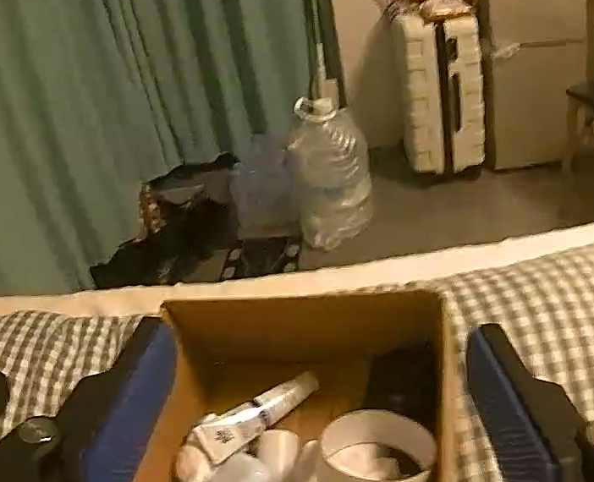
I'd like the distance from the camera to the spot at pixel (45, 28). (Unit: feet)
5.0 feet

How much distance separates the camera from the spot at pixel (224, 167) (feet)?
7.8 feet

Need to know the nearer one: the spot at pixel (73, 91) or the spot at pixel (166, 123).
the spot at pixel (73, 91)

